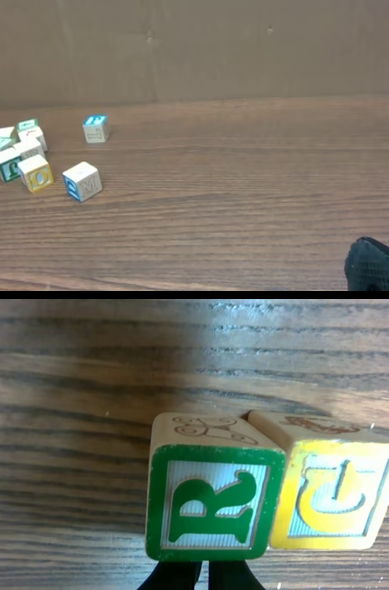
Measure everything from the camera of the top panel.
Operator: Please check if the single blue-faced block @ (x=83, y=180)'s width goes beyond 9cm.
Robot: nope
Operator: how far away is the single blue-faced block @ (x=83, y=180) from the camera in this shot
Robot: The estimated depth of the single blue-faced block @ (x=83, y=180) from the camera is 413mm.
